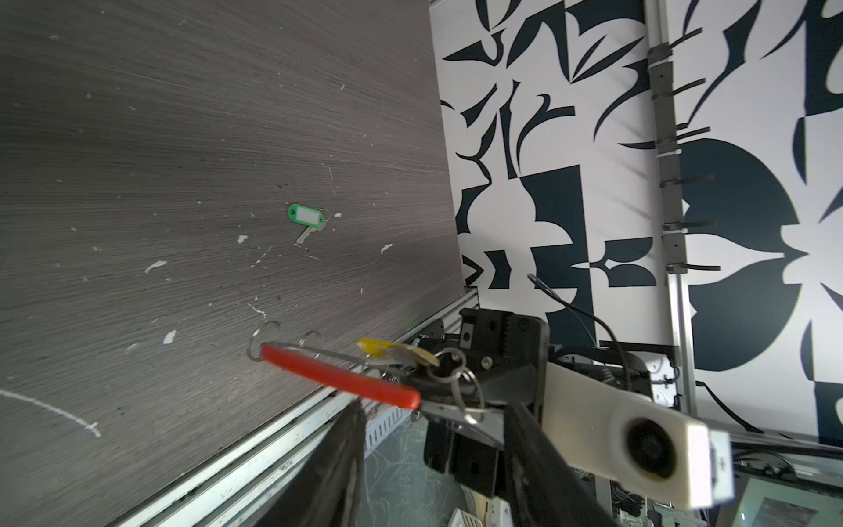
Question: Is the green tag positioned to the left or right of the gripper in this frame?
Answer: left

